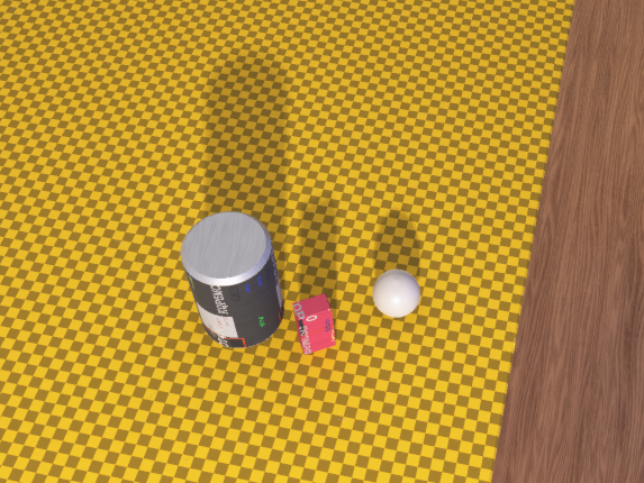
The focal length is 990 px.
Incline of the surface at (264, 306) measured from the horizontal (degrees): 90
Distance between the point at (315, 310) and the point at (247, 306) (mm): 56
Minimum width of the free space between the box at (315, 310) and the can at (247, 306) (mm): 20
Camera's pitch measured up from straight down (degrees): 35
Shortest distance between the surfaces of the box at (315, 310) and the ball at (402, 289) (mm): 43
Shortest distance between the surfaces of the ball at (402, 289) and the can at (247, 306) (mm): 80
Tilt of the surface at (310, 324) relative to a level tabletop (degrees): 90
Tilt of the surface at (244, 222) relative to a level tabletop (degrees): 1
